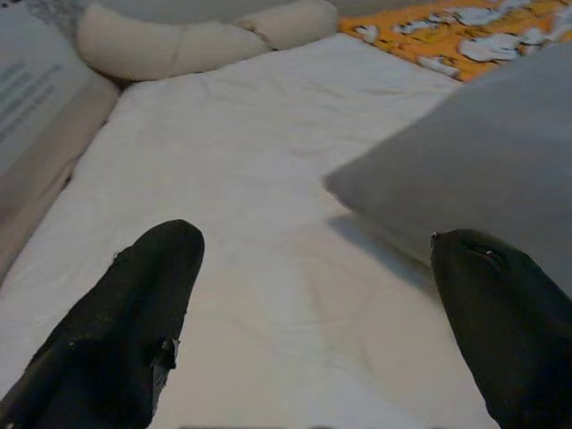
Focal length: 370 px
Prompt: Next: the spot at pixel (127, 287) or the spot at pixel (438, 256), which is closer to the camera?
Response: The spot at pixel (127, 287) is in front.

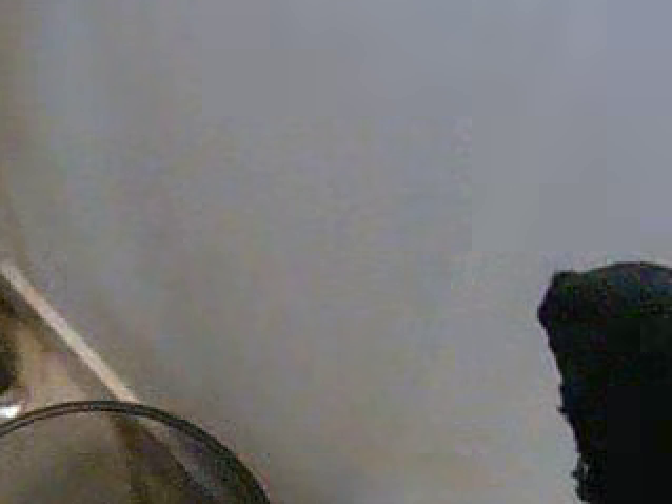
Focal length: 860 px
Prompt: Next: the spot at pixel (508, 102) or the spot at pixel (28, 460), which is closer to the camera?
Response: The spot at pixel (508, 102) is in front.

